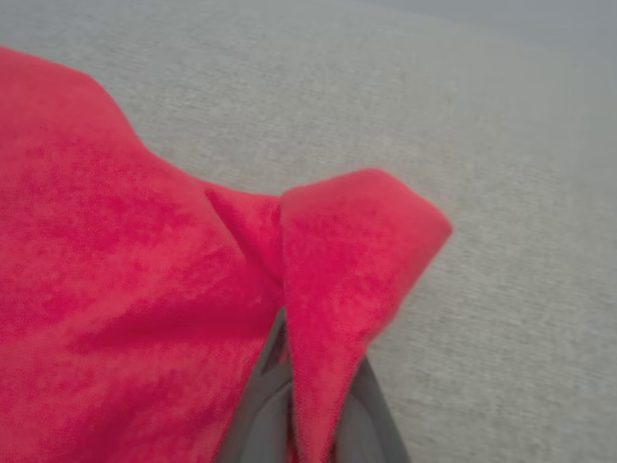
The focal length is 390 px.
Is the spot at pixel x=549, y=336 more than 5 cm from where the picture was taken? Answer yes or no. yes
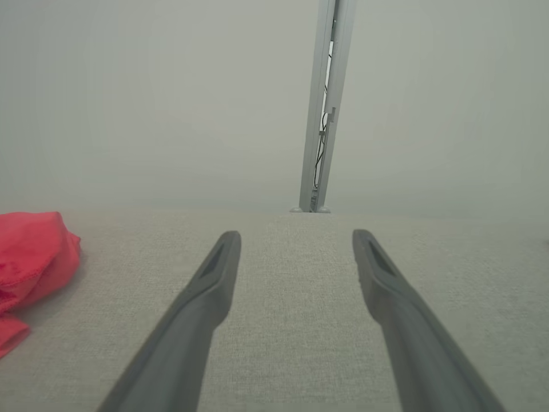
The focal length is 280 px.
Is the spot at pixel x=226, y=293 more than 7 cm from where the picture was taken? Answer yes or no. yes
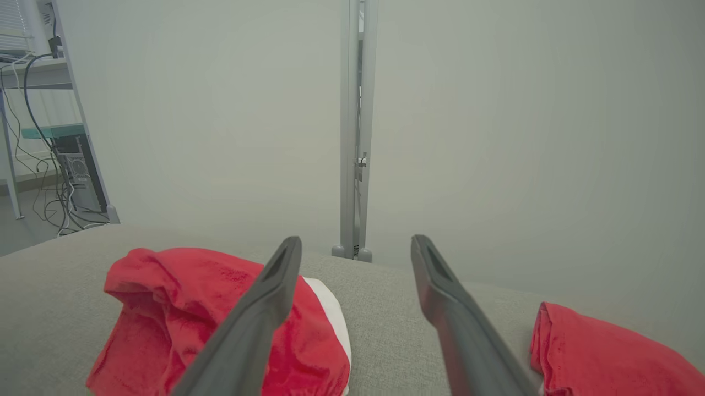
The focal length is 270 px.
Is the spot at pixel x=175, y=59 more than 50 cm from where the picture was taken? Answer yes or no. yes
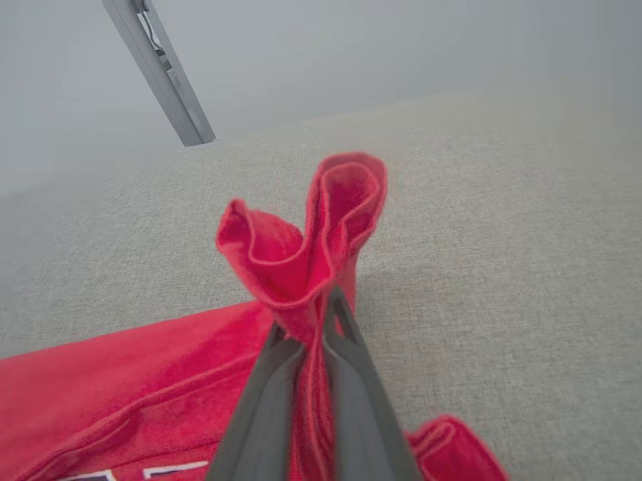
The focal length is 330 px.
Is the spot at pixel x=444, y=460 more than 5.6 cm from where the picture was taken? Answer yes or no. yes
